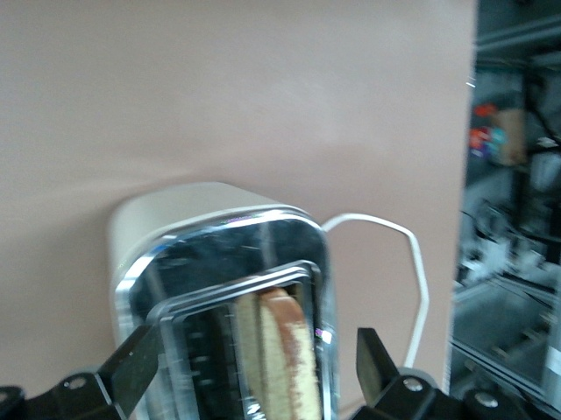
Check whether the camera can see a chrome-topped toaster. Return a boolean.
Answer: true
Does this frame include the bread? Return a boolean.
Answer: true
